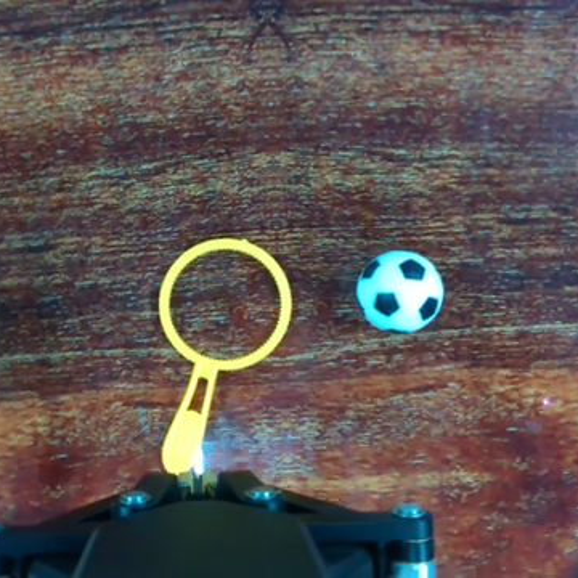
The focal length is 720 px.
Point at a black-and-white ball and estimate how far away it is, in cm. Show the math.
Position in the image: (398, 283)
Endpoints: (357, 291), (443, 291)
Span in pixels = 443 − 357 = 86 px
Real span ≈ 3.4 cm
Depth = focal length × real span / span in pixels = 720 × 3.4 / 86 = 28.5 cm
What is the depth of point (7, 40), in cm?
30.9
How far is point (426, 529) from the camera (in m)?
0.128
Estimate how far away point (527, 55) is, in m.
0.312
